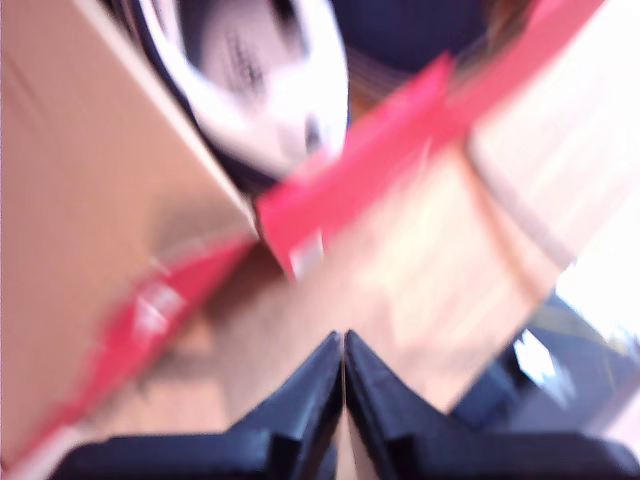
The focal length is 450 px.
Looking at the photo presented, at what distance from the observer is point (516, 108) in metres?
0.29

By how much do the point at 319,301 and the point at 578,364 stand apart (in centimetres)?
14.9

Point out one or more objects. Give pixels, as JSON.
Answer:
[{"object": "white shoe sole", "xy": [251, 70]}, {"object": "red shoebox", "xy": [350, 170]}]

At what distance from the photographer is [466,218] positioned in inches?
10.84

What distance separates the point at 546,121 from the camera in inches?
11.46

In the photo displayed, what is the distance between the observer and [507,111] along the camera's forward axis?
0.960 feet

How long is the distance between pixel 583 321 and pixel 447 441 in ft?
0.80

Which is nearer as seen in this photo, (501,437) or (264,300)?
(501,437)

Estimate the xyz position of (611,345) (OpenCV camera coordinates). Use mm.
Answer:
(158, 54, 256)

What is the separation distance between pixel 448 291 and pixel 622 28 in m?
0.22

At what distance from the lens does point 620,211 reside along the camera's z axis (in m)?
0.28

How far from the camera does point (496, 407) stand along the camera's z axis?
0.25m

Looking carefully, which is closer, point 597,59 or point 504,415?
point 504,415

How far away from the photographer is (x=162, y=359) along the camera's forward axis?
25.6cm

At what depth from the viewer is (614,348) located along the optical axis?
25.6cm

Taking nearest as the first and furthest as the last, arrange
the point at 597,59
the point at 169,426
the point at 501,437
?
the point at 501,437 → the point at 169,426 → the point at 597,59

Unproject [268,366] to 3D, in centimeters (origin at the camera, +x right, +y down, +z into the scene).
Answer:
(-3.5, 6.6, 25.5)

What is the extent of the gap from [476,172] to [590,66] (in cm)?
11.0
